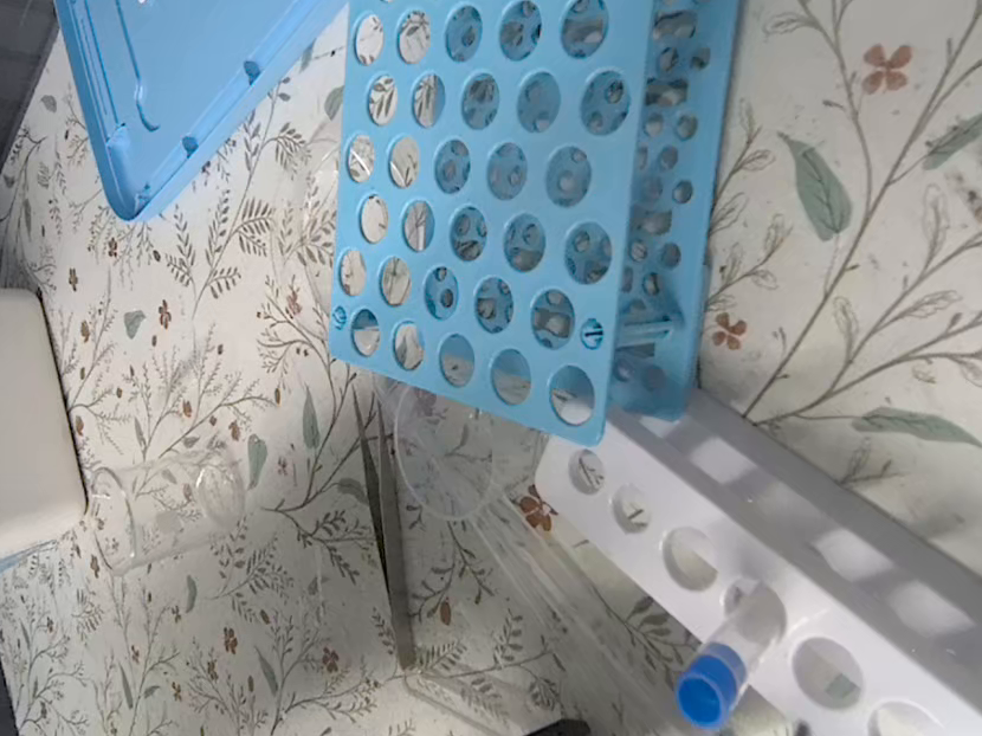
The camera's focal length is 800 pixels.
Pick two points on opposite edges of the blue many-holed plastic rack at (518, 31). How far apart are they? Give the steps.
Actual size ~ 13.5 cm
Opposite edges: (351, 17), (733, 49)
Apparent size = sqrt((733 - 351)**2 + (49 - 17)**2) = 383 px
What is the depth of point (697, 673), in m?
0.185
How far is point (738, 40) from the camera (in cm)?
25.7
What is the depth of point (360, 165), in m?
0.332
